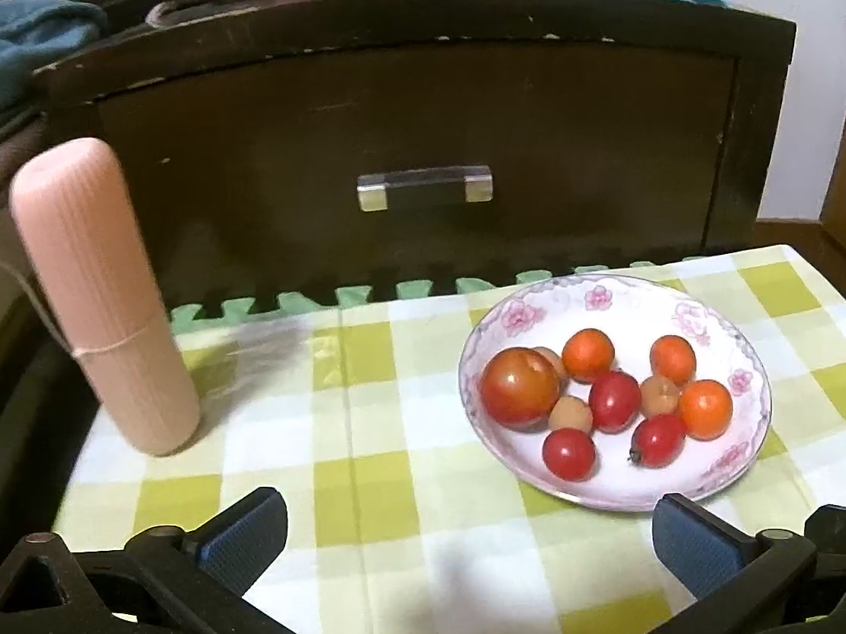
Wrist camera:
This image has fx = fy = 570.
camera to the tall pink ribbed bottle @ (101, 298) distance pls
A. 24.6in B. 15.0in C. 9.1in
C
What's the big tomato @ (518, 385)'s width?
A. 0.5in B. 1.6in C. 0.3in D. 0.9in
B
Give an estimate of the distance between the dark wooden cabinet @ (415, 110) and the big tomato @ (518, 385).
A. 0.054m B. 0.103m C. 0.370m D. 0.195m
D
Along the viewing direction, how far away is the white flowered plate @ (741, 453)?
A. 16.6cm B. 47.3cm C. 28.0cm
C
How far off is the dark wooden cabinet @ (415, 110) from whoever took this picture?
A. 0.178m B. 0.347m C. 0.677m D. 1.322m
B
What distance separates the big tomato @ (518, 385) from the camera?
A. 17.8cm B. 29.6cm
B
